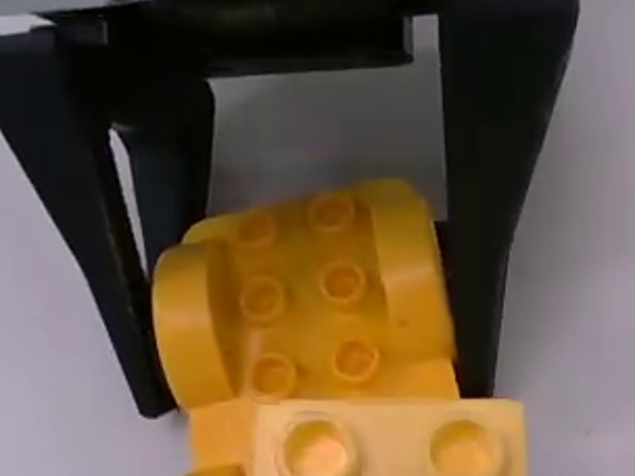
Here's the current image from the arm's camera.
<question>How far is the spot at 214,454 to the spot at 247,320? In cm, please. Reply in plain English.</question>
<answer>2.6 centimetres</answer>
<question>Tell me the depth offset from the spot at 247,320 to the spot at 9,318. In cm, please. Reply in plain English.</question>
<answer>4.4 centimetres farther.</answer>
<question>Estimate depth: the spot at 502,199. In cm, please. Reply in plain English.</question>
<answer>The camera is 13.2 centimetres from the spot at 502,199.</answer>
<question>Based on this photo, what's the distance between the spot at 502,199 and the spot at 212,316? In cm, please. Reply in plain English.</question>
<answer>I get 5.7 centimetres.</answer>
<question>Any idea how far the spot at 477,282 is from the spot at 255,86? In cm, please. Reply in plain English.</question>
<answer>approx 10.2 centimetres</answer>
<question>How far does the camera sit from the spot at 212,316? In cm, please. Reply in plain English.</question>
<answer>Roughly 15.2 centimetres from the viewpoint.</answer>
